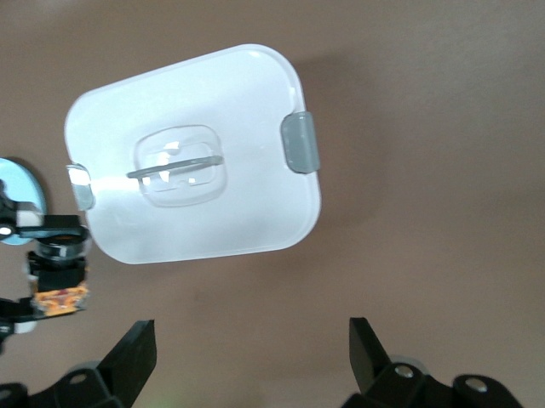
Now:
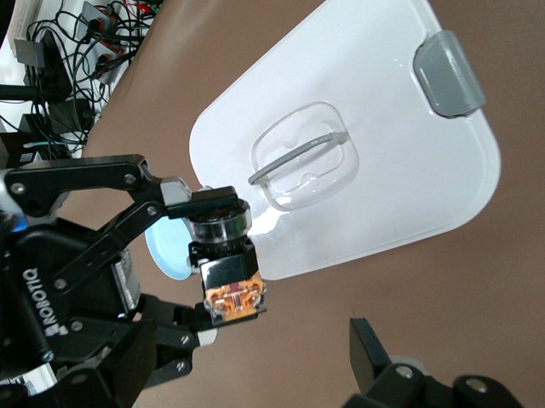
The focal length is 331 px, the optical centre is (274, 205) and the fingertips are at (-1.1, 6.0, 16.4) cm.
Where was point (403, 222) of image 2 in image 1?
[246, 237]
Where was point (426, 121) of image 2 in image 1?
[279, 169]
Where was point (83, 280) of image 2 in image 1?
out of view
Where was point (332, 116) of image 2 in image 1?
[214, 140]
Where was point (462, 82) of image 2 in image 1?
[308, 151]
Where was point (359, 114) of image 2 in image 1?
[235, 147]
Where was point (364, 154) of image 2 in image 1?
[231, 178]
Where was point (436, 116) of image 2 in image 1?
[287, 168]
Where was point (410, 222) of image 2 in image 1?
[251, 238]
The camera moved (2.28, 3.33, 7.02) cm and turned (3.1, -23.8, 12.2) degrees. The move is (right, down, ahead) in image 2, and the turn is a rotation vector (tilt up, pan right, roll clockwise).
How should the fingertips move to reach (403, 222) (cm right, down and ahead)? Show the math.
Match in image 1: (246, 237)
Lens distortion: small
Without the rotation = (246, 237) rotated by (-3.1, 23.8, -12.2) degrees = (397, 248)
Shift in y = 248 - 222 = 26 px
Pixels from centre = 248 - 205 = 43 px
Depth = (focal length * move down - pixels from centre * move ahead) / shift = (331 * 3.33 - 43 * 7.02) / 26 = (1102.23 - 301.86) / 26 = 800.37 / 26 = 30.8 cm
Right of the camera = (x - centre x) * depth / focal length = (403 - 274) * 30.8 / 331 = 12.0 cm
Down from the camera = (y - centre y) * depth / focal length = (222 - 205) * 30.8 / 331 = 1.6 cm
From the fingertips = (right, down, depth) - fingertips = (12.0, 1.6, 30.8) - (-1.1, 6.0, 16.4) = (13.1, -4.4, 14.4) cm
Between the fingers? no
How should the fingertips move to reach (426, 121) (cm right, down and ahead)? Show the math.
Match in image 1: (279, 169)
Lens distortion: small
Without the rotation = (279, 169) rotated by (-3.1, 23.8, -12.2) degrees = (418, 169)
Shift in y = 169 - 121 = 48 px
Pixels from centre = 169 - 205 = -36 px
Depth = (focal length * move down - pixels from centre * move ahead) / shift = (331 * 3.33 - (-36) * 7.02) / 48 = (1102.23 - (-252.72)) / 48 = 1354.95 / 48 = 28.2 cm
Right of the camera = (x - centre x) * depth / focal length = (426 - 274) * 28.2 / 331 = 12.9 cm
Down from the camera = (y - centre y) * depth / focal length = (121 - 205) * 28.2 / 331 = -7.2 cm
From the fingertips = (right, down, depth) - fingertips = (12.9, -7.2, 28.2) - (-1.1, 6.0, 16.4) = (14.0, -13.2, 11.8) cm
Between the fingers? no
